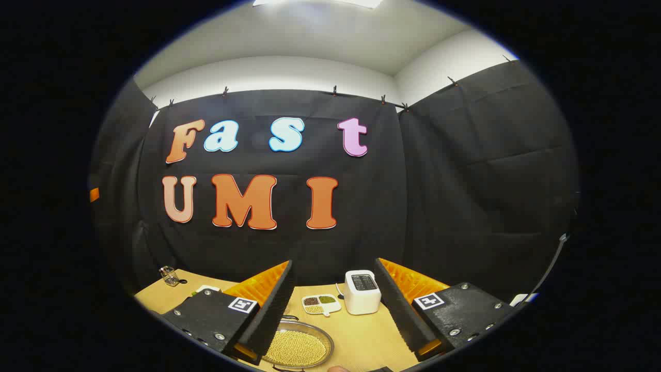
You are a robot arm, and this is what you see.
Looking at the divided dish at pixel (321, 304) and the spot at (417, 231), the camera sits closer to the divided dish at pixel (321, 304).
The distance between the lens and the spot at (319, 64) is 139 cm.
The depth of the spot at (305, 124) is 92 cm.
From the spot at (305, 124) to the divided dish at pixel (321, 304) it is 107 cm.
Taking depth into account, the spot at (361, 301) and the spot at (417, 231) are 63 cm apart.
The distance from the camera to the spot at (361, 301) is 44 cm.
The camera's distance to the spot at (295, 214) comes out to 83 cm.
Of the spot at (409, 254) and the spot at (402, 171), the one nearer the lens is the spot at (409, 254).
